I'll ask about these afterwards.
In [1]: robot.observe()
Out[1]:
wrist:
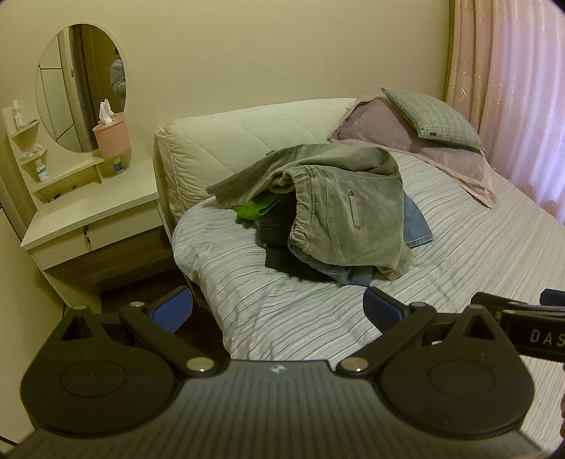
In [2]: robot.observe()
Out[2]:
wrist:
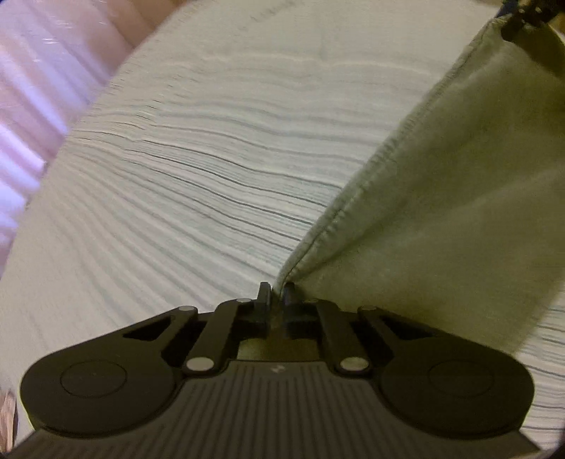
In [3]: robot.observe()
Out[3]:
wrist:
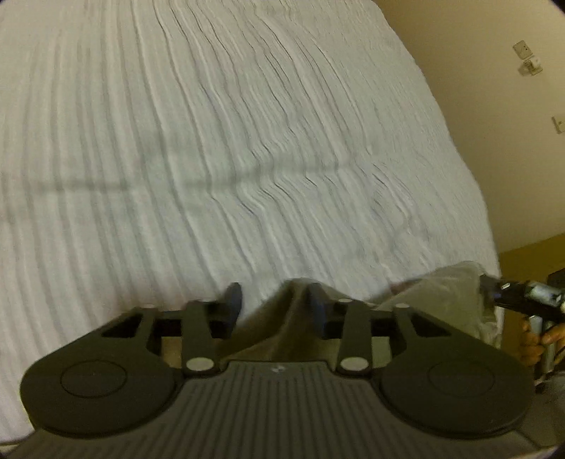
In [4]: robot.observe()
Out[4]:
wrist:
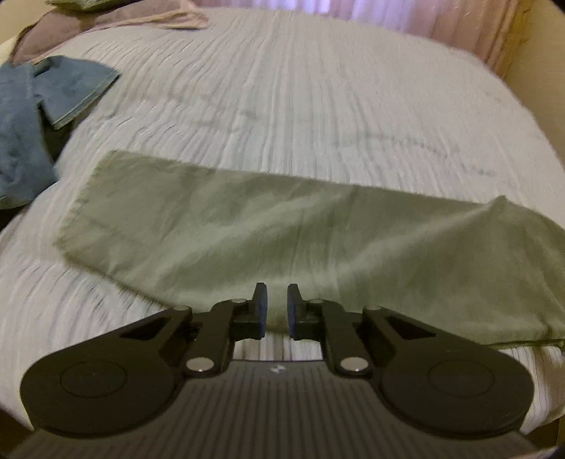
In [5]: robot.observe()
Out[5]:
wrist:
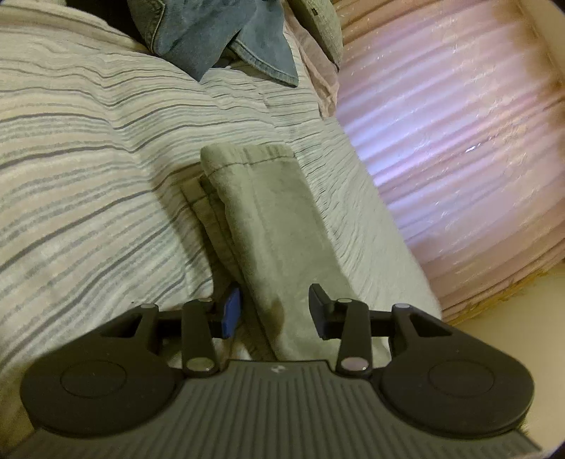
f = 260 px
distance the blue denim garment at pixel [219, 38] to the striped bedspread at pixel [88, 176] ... 236 millimetres
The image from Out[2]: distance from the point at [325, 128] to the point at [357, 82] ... 76 millimetres
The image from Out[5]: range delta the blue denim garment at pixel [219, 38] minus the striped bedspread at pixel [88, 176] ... 129 millimetres
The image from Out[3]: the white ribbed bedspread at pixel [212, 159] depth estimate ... 195 millimetres
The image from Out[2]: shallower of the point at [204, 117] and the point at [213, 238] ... the point at [213, 238]
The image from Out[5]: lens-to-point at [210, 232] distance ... 166 millimetres
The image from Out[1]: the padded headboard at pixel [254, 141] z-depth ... 981 millimetres
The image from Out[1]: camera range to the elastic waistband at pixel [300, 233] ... 545 millimetres
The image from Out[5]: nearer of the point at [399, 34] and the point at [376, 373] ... the point at [376, 373]
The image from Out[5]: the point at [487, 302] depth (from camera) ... 1335 millimetres
